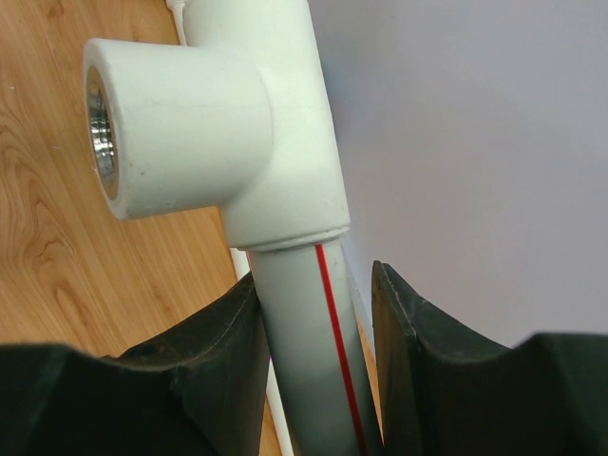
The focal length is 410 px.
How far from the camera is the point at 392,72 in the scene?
0.484 metres

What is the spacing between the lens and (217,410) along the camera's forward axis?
0.227 ft

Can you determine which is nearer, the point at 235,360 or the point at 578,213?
the point at 235,360

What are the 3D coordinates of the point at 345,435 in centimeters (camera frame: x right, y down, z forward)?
(1.1, 5.3, 10.3)

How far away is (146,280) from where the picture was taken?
0.458m

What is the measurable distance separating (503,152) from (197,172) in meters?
0.419

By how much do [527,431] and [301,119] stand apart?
77 millimetres

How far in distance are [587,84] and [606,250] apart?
6.39 inches

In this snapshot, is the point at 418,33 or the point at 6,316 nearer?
the point at 6,316

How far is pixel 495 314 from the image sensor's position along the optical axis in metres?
0.503

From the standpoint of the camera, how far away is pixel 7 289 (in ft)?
1.255

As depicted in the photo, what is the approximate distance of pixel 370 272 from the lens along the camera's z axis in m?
0.630

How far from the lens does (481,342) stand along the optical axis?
2.94 inches

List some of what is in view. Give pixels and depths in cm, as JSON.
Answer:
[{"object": "red-striped pipe", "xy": [299, 332], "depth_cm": 10.2}]

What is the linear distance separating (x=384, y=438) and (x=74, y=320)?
1.299 ft

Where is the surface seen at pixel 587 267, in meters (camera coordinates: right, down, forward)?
(0.294, 0.041, 0.405)

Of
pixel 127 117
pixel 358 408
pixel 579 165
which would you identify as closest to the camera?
pixel 127 117

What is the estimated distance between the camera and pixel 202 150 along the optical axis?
3.34 inches
